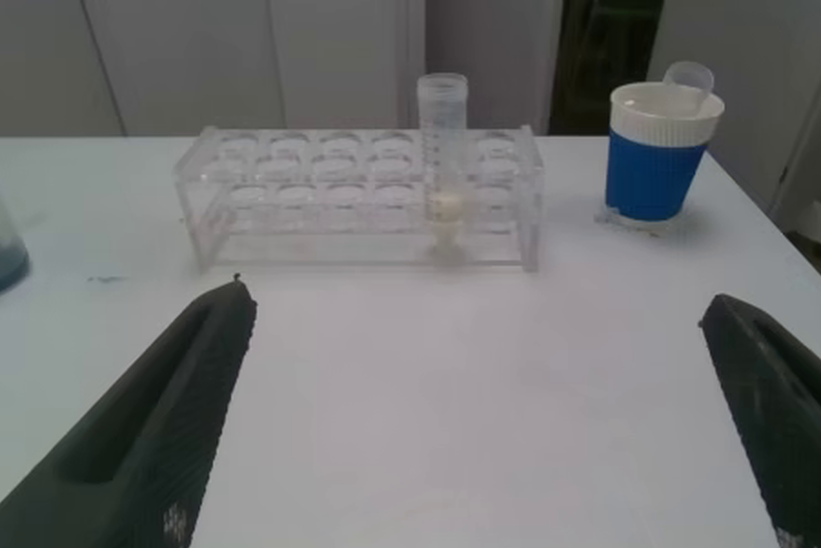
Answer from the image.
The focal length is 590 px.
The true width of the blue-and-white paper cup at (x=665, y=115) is 2.5 in.
